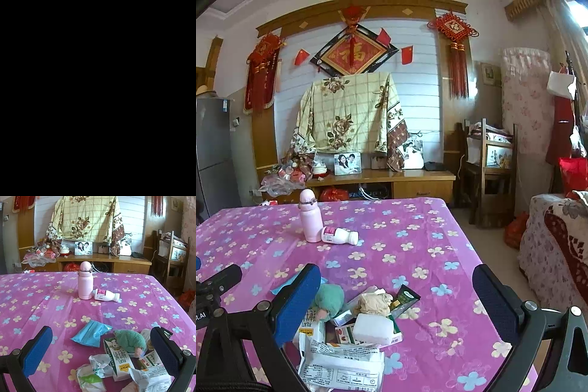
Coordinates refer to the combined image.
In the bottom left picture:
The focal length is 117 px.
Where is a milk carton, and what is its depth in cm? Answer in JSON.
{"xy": [119, 358], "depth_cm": 24.5}
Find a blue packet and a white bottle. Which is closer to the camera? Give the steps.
Blue packet: pixel (90, 336), depth ≈ 31.9 cm
White bottle: pixel (107, 295), depth ≈ 50.2 cm
Comparison: 31.9 < 50.2
Closer: blue packet
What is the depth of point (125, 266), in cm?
150.5
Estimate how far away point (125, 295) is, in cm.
58.3
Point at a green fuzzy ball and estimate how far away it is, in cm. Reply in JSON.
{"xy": [130, 340], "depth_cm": 25.5}
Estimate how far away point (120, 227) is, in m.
1.374
